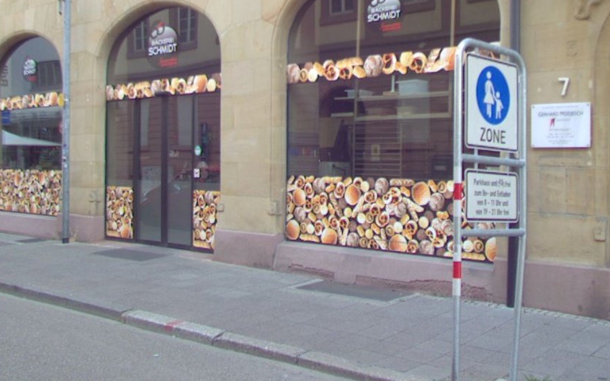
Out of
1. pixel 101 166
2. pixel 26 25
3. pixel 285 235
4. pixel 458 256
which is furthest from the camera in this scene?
pixel 26 25

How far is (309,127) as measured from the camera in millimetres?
9532

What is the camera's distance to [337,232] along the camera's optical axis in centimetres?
873

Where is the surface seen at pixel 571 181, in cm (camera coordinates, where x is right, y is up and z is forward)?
(244, 8, 662)

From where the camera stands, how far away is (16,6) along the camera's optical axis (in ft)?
43.6

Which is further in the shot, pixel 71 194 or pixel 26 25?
pixel 26 25

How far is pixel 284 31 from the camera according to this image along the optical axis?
9.02 m

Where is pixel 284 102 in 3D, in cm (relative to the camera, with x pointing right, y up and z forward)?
(-27, 109, 910)

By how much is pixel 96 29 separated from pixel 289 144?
4.51 m

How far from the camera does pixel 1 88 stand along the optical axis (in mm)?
14665

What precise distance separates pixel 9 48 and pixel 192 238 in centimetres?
649

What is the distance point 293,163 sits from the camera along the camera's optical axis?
9.24m

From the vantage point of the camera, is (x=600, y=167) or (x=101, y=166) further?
(x=101, y=166)

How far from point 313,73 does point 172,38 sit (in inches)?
114

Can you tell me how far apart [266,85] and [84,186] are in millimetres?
4411

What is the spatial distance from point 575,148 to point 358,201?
106 inches

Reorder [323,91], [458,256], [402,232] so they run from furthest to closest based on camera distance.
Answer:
1. [323,91]
2. [402,232]
3. [458,256]

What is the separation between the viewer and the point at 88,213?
1184cm

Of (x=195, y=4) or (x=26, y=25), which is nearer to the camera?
(x=195, y=4)

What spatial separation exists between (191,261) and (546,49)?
5.49 m

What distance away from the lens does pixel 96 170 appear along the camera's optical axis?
38.7 feet

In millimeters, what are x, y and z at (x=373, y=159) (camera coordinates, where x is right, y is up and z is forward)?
(2134, 952, 22404)

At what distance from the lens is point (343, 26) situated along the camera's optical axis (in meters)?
12.5
